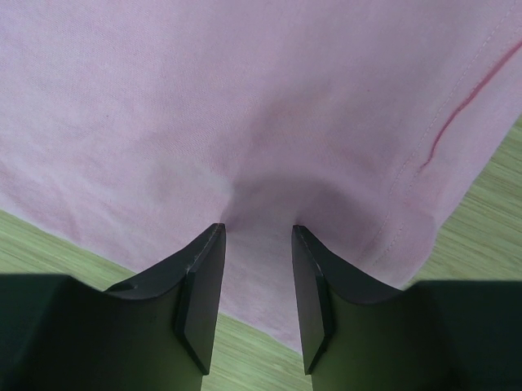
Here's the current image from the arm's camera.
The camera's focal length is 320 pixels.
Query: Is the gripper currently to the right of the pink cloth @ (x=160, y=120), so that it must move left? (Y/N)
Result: Y
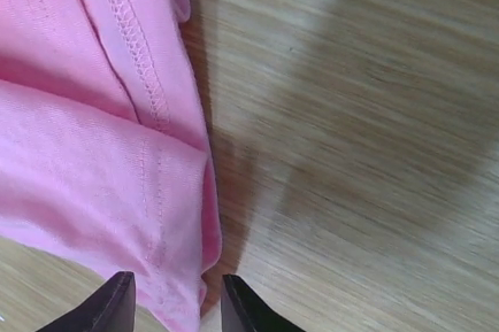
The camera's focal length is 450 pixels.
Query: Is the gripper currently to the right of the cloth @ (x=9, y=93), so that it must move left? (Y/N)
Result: Y
